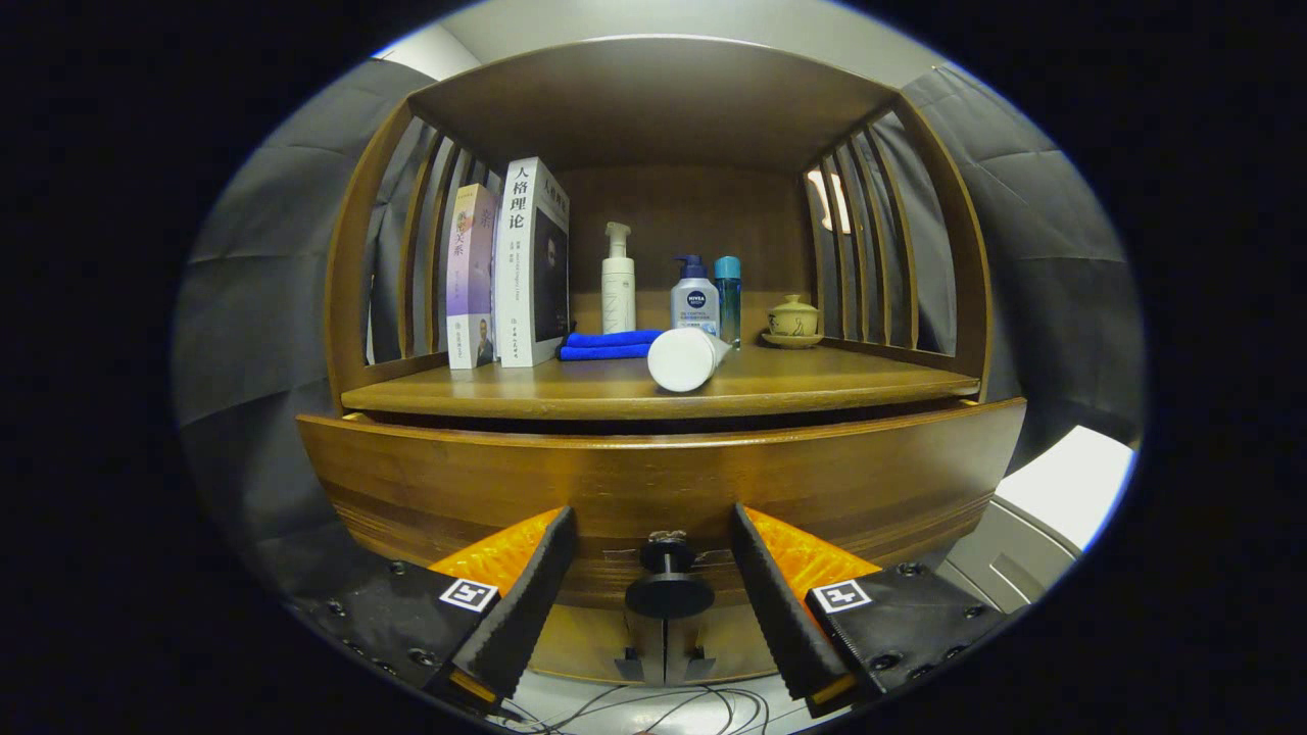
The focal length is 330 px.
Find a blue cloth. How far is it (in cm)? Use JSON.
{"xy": [628, 338], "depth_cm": 36.1}
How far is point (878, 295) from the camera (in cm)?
32.9
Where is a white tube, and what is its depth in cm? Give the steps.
Pixel: (687, 353)
Edge pixels: (656, 338), (710, 376)
Size in pixels = √((710 − 656)² + (376 − 338)²) = 66 px
Actual size ≈ 3.8 cm
Depth = focal length × actual size ÷ size in pixels = 330 × 3.8 ÷ 66 = 19.0 cm
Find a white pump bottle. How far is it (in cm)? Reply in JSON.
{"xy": [619, 266], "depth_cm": 39.7}
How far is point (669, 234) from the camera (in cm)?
49.3
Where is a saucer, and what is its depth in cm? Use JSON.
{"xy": [782, 340], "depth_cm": 42.9}
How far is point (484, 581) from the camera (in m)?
0.075
